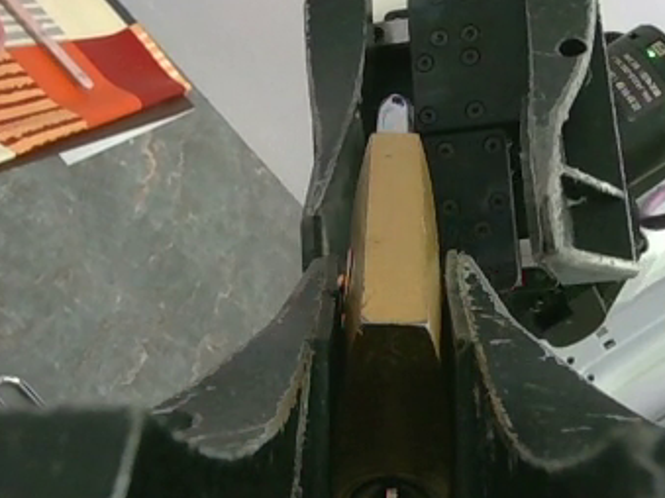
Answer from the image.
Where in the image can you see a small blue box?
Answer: I can't spot any small blue box.
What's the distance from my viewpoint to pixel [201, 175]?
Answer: Pixel [201, 175] sits about 0.718 metres away.
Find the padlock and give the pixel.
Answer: [397, 220]
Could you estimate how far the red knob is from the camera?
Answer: I'd need a view that shows the red knob, and this one doesn't.
